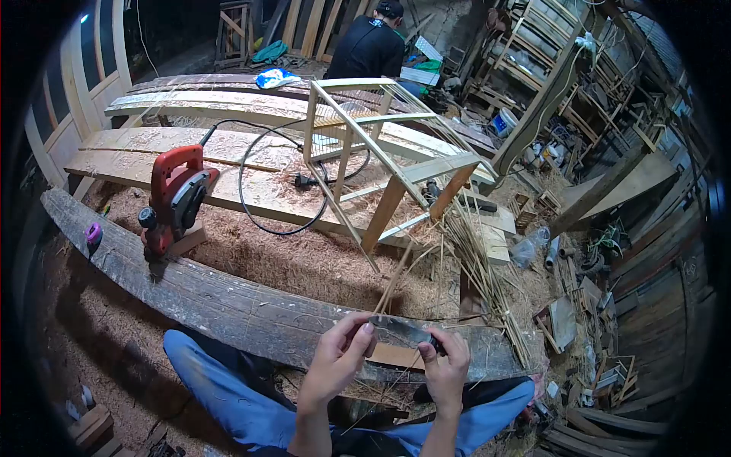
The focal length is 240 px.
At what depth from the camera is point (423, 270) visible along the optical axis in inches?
43.01

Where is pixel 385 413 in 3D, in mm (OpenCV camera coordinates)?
(53, 519, 520)

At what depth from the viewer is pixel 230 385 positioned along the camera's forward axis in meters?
0.298

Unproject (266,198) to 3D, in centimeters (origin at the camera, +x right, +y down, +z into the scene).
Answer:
(-23.2, -7.8, 50.5)

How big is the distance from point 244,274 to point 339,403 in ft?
1.769

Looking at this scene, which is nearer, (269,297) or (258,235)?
(269,297)

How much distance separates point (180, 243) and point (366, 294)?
2.541 ft

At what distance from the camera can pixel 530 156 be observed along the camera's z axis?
2.220m

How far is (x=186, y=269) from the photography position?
0.354 m

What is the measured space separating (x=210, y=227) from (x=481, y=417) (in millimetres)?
1093

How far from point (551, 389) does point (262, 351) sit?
5.834 ft

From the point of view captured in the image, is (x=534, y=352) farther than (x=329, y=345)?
Yes

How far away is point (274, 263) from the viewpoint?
802mm

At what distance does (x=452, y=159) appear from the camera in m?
0.359

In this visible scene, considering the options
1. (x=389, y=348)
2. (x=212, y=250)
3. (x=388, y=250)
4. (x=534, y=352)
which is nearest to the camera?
(x=389, y=348)

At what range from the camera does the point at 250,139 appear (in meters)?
0.571

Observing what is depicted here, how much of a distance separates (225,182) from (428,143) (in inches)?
26.36

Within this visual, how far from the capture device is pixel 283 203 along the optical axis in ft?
1.662

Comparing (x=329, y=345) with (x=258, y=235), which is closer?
(x=329, y=345)

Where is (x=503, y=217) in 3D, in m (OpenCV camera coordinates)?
(0.454, -0.047, 0.685)

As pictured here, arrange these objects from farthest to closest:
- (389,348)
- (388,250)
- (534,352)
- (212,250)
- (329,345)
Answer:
(388,250) > (212,250) > (534,352) > (389,348) > (329,345)

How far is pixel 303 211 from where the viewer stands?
1.670 feet

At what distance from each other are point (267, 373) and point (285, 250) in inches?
18.74
